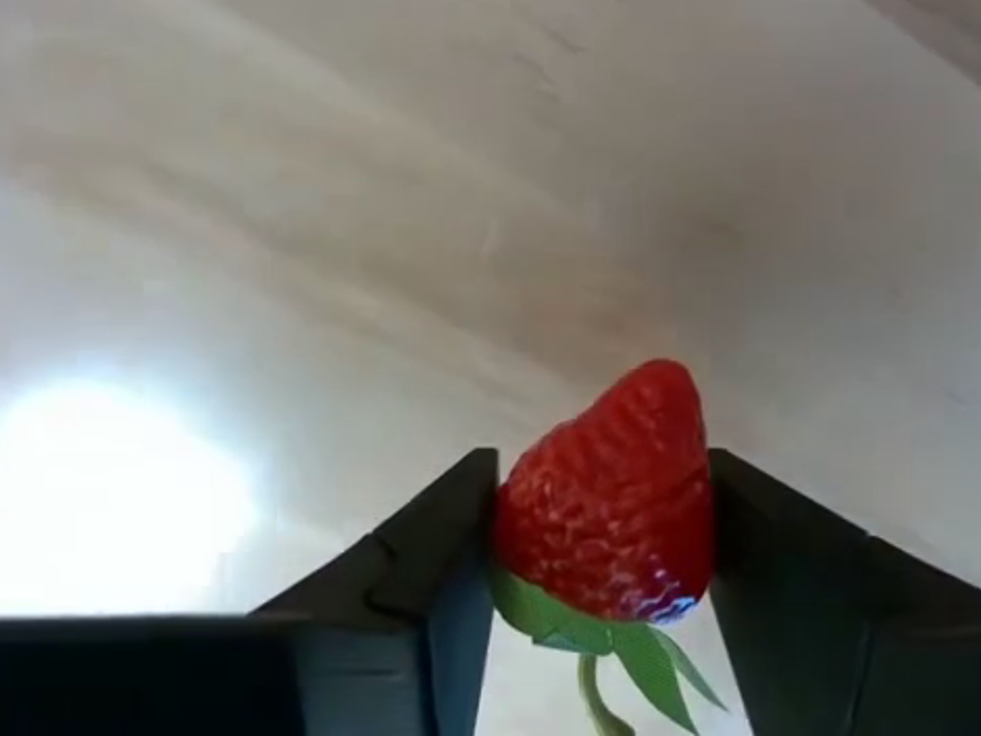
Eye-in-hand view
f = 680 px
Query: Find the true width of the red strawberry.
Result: 28 millimeters
